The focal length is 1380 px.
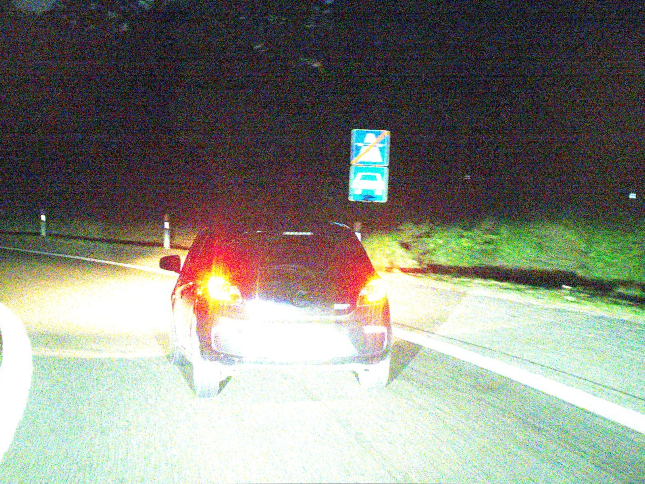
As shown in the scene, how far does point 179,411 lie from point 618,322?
8416 millimetres

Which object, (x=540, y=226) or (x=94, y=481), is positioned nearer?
(x=94, y=481)

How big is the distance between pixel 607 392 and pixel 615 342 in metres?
4.00

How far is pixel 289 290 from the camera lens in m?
10.2

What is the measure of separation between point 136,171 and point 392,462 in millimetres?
72079

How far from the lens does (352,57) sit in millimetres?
44954

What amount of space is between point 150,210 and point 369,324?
174ft

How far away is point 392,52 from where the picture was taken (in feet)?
143

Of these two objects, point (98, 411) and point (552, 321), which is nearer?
point (98, 411)

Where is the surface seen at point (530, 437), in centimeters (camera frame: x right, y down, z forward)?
(141, 132, 935)

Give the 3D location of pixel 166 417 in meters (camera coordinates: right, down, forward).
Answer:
(-1.20, 1.34, 10.68)

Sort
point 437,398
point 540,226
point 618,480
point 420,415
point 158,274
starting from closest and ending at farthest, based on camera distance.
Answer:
point 618,480
point 420,415
point 437,398
point 158,274
point 540,226

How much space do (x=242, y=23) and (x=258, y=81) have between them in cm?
192

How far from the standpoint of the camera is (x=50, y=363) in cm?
1447

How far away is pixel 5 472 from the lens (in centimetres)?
848

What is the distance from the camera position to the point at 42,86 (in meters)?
79.0

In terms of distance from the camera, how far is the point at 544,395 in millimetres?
11250

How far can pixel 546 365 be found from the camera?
13313mm

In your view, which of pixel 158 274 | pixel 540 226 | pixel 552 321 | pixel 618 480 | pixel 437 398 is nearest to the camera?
pixel 618 480

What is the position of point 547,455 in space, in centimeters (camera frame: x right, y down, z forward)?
(140, 131, 857)

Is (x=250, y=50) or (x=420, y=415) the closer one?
(x=420, y=415)

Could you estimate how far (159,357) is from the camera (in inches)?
584

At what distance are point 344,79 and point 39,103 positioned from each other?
4064 centimetres
